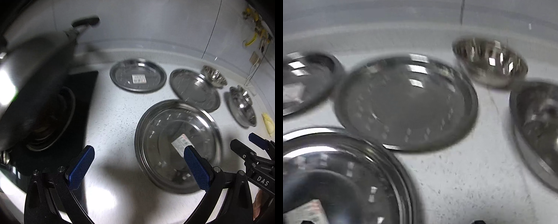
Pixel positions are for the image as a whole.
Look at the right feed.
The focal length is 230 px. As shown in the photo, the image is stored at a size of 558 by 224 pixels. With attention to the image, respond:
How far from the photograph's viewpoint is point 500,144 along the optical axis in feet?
0.874

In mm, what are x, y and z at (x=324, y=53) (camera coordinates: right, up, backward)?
(-159, 106, -360)

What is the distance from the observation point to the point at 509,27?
41.2cm

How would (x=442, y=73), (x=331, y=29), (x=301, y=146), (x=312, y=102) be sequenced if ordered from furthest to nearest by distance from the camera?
(x=331, y=29)
(x=442, y=73)
(x=312, y=102)
(x=301, y=146)

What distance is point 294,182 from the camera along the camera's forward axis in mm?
206

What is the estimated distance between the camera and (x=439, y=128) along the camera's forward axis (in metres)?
0.275

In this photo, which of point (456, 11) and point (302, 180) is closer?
point (302, 180)

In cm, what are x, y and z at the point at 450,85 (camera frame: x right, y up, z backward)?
(4.3, 3.9, -33.1)

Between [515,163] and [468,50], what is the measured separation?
0.675 ft

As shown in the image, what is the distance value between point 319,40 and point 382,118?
0.218 meters

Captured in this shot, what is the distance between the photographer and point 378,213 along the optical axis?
19.1 centimetres

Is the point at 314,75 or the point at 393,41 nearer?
the point at 314,75

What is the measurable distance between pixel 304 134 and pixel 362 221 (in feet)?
0.385

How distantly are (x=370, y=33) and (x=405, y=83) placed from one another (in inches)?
5.01

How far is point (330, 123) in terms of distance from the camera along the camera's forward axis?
0.885 feet

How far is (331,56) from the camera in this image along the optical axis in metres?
0.353

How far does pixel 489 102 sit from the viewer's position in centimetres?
32.1
